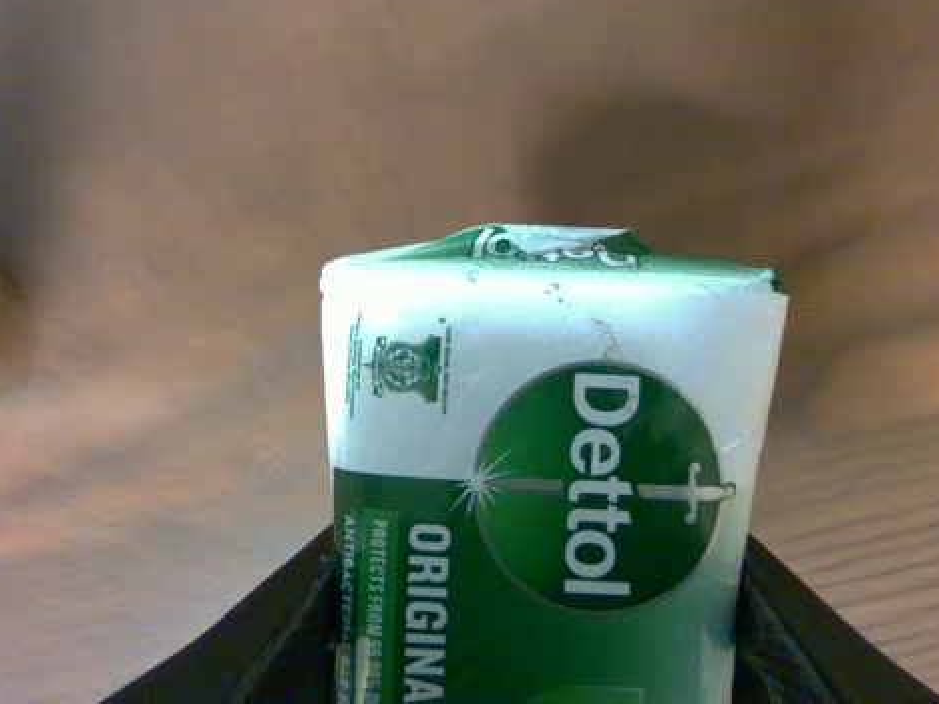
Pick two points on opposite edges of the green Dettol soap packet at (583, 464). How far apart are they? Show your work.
Actual size ≈ 4.8 cm
Opposite edges: (332, 464), (755, 464)
Size in the image = 755 − 332 = 423 px
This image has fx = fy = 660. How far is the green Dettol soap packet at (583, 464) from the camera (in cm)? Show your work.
Depth = focal length × actual size / size in the image = 660 × 4.8 / 423 = 7.5 cm
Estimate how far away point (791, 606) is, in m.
0.070
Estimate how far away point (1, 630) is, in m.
0.158
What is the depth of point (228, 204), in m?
0.159
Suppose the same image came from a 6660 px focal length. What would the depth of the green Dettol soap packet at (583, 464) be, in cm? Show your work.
Depth = focal length × actual size / size in the image = 6660 × 4.8 / 423 = 75.6 cm
